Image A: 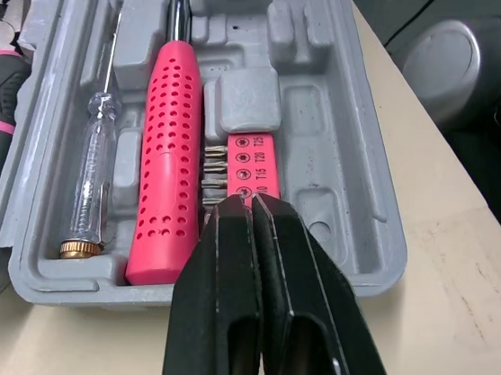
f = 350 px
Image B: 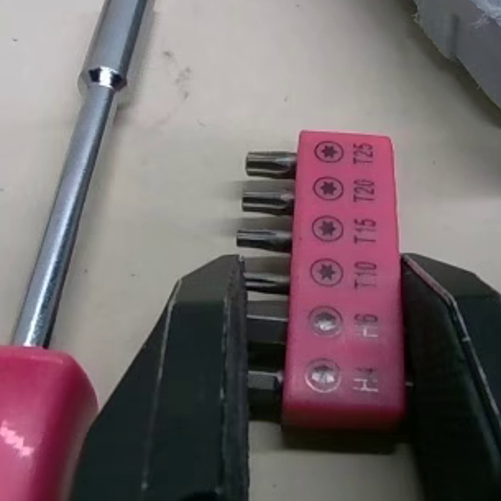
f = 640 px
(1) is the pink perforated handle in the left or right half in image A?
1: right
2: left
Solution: 2: left
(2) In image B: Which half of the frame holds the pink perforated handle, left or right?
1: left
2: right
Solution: 2: right
